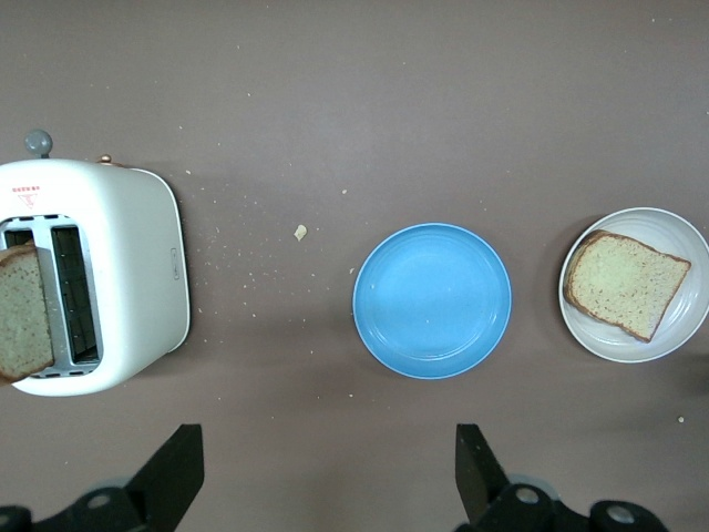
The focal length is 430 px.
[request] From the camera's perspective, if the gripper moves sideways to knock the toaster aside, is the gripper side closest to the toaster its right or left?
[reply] left
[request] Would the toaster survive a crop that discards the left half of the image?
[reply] no
